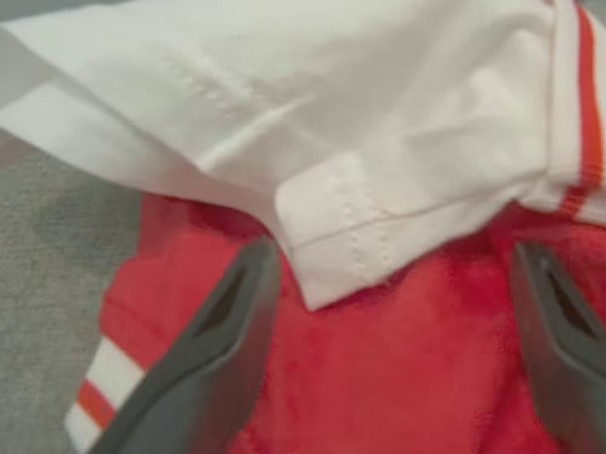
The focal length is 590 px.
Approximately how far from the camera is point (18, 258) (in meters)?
0.144

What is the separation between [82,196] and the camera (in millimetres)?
158

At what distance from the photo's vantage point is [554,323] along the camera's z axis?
0.079 m

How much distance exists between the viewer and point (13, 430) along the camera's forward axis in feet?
0.370

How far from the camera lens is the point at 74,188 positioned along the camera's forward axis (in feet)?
0.530

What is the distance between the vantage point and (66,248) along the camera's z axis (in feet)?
0.475
